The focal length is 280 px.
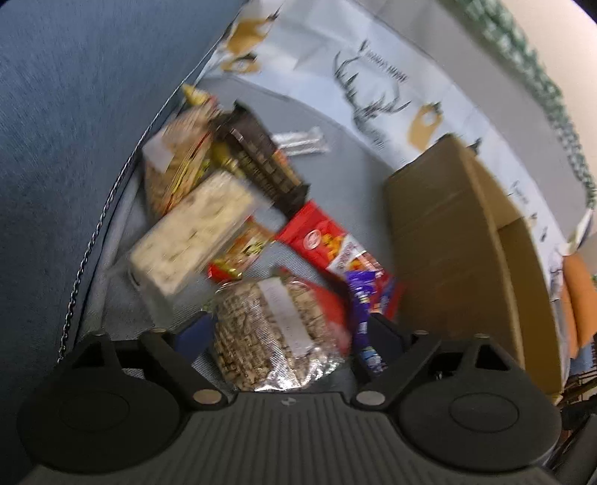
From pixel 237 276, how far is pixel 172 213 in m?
0.064

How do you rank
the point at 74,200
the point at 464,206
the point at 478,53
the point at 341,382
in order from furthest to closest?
the point at 478,53 → the point at 464,206 → the point at 341,382 → the point at 74,200

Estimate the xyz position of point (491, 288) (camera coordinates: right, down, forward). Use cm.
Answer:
(17.6, 3.3, 19.5)

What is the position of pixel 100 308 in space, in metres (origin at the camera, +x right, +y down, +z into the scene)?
(-0.119, 0.036, 0.142)

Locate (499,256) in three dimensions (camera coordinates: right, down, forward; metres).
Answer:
(0.186, 0.005, 0.196)

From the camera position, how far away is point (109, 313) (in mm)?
149

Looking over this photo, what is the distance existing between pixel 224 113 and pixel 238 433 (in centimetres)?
22.5

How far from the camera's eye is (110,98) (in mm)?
89

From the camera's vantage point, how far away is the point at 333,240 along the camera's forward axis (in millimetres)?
265

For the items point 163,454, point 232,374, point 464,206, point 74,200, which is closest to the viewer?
point 163,454

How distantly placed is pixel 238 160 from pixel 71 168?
153 mm

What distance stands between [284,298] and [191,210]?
8.7 cm

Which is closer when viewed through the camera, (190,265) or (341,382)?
(190,265)

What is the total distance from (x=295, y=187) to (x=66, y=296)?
0.210 metres

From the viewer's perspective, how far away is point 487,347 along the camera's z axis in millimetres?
68

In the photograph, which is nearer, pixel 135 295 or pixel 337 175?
pixel 135 295

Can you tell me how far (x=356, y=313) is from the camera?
22.4cm

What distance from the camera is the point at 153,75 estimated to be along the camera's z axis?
12.5 cm

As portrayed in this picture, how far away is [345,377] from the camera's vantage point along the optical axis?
21.6 centimetres

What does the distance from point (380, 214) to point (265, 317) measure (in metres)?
0.231

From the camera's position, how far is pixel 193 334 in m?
0.109

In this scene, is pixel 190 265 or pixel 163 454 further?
pixel 190 265

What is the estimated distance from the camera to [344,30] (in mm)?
363
